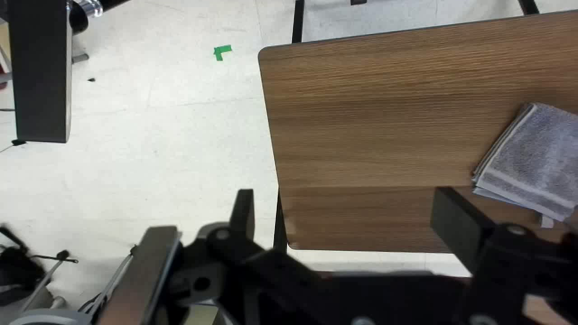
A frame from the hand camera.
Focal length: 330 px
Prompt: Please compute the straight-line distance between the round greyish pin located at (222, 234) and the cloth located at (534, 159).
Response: From the round greyish pin located at (222, 234) to the cloth located at (534, 159) it is 64.3 cm.

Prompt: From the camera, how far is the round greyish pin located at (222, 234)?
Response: The camera is separated from the round greyish pin located at (222, 234) by 11.2 cm.

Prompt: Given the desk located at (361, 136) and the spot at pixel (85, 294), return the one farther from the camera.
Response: Checking the desk located at (361, 136) against the spot at pixel (85, 294), the farther from the camera turns out to be the spot at pixel (85, 294).

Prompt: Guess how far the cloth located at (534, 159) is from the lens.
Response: The depth of the cloth located at (534, 159) is 57.5 cm.

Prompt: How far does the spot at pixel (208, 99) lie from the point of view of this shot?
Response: From the lens, the spot at pixel (208, 99) is about 139.2 cm away.

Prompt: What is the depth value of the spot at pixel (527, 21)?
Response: The spot at pixel (527, 21) lies at roughly 49.5 cm from the camera.

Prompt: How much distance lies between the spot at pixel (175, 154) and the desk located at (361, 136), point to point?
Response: The Euclidean distance from the spot at pixel (175, 154) to the desk located at (361, 136) measures 114.7 cm.

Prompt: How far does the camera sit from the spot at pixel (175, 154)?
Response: The camera is separated from the spot at pixel (175, 154) by 155.1 cm.

